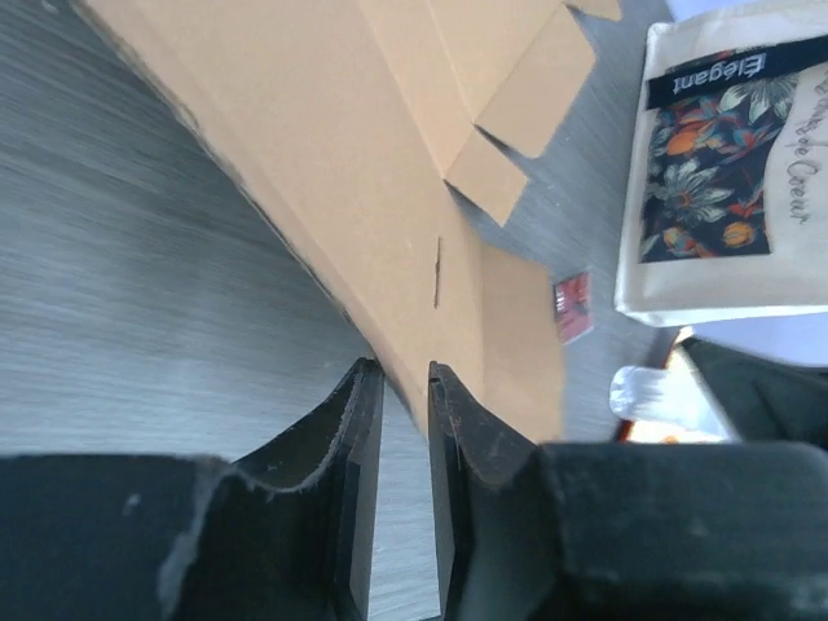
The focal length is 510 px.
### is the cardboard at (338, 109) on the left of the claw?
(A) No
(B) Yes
B

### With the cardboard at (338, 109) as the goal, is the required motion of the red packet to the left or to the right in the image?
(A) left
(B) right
A

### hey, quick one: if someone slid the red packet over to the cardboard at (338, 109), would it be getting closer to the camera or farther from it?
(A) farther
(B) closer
B

